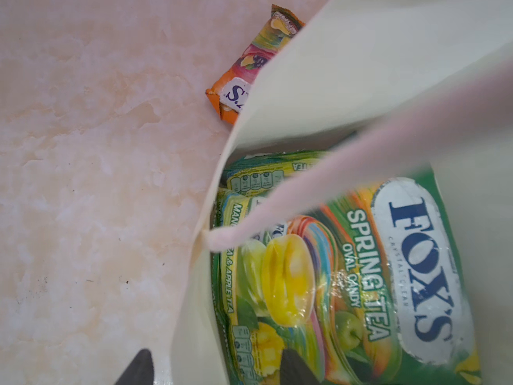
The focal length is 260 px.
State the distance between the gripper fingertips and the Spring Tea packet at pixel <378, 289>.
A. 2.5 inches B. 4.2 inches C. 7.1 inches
B
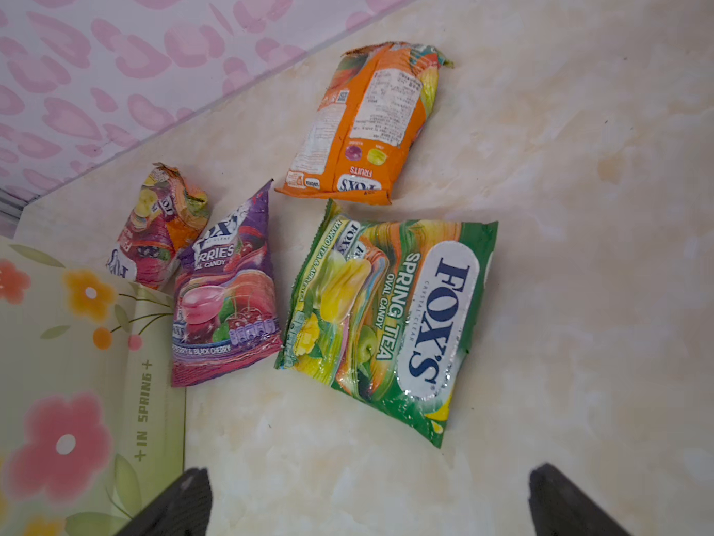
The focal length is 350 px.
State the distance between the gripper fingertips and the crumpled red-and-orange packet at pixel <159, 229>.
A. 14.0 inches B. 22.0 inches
A
